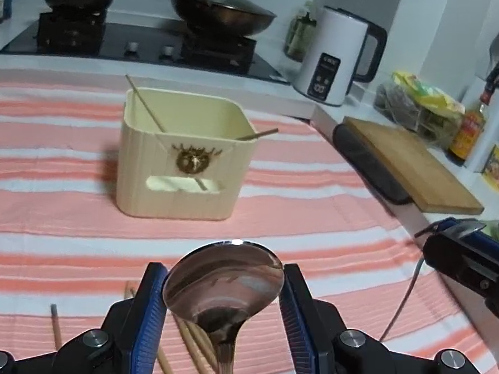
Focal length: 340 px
Input: Pulling the white kettle toward the side edge of the photo it's closest to: left or right?
A. right
B. left
Output: A
Input: To push the white kettle out of the shot without it ever being centred, should the camera turn right or left?
A. left
B. right
Output: A
Input: Which half of the picture would contain the part of the wooden cutting board near (424, 177), right or left, after a flip that keeps the left and right edges where they are?
A. left
B. right
Output: B
